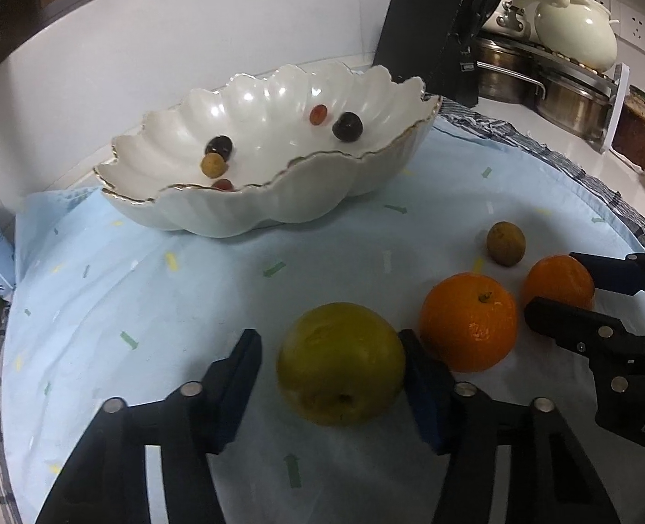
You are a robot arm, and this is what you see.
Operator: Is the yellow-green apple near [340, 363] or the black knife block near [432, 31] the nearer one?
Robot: yellow-green apple
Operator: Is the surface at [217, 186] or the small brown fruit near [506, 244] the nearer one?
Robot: small brown fruit near [506, 244]
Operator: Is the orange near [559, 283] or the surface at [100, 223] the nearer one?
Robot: orange near [559, 283]
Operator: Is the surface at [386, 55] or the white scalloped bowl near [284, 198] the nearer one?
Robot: white scalloped bowl near [284, 198]
